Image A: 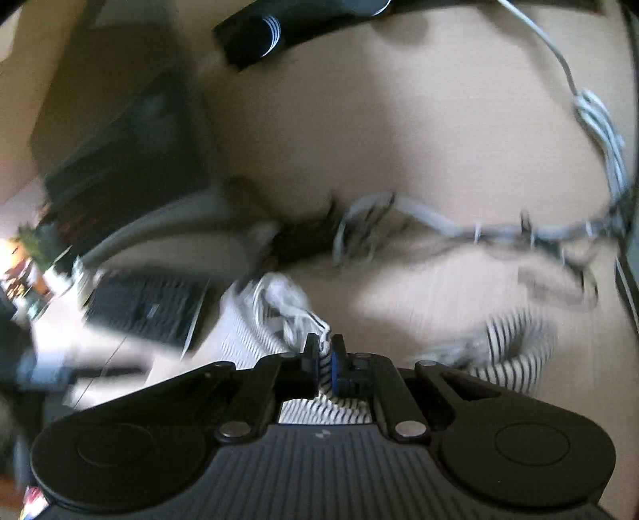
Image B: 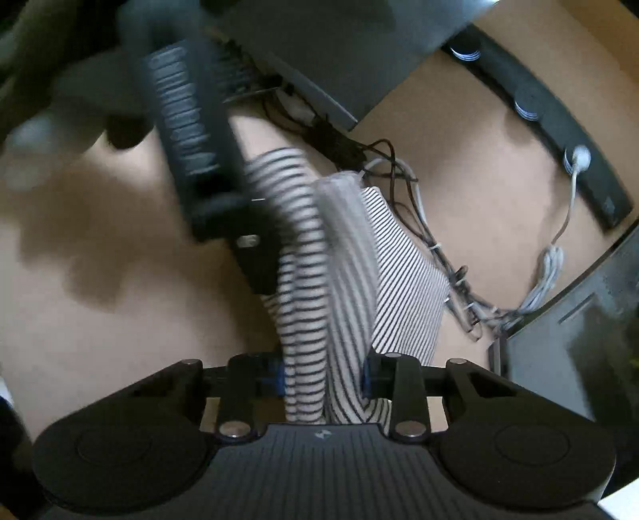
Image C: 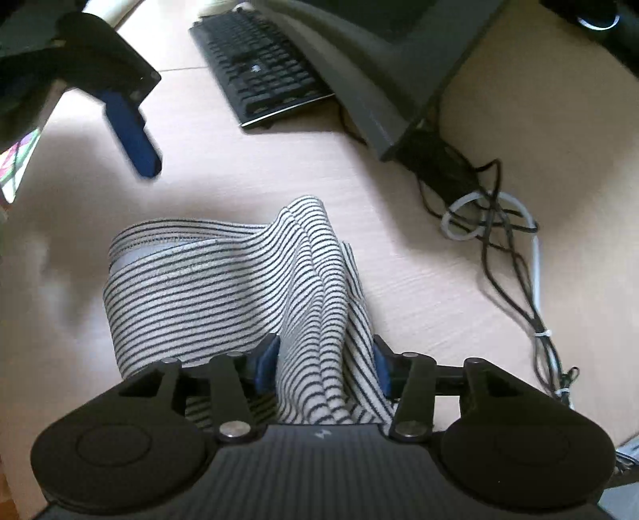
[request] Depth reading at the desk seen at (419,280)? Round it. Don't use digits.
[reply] Thirty-two centimetres
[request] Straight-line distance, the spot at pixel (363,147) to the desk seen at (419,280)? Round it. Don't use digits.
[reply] Twenty-one centimetres
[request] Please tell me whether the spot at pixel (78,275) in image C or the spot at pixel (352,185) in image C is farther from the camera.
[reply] The spot at pixel (352,185) in image C
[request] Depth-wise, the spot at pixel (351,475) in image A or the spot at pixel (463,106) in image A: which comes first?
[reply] The spot at pixel (351,475) in image A
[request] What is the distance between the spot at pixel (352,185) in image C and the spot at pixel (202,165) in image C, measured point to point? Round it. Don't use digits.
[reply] Eighteen centimetres
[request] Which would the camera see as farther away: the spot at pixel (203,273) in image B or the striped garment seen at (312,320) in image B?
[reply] The spot at pixel (203,273) in image B
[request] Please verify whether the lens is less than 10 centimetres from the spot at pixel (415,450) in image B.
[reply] Yes
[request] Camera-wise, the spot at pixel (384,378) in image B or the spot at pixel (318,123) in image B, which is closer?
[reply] The spot at pixel (384,378) in image B
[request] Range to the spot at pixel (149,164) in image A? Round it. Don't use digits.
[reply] Twenty-five centimetres
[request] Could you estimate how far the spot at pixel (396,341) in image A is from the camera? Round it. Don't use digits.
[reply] Twenty-nine centimetres
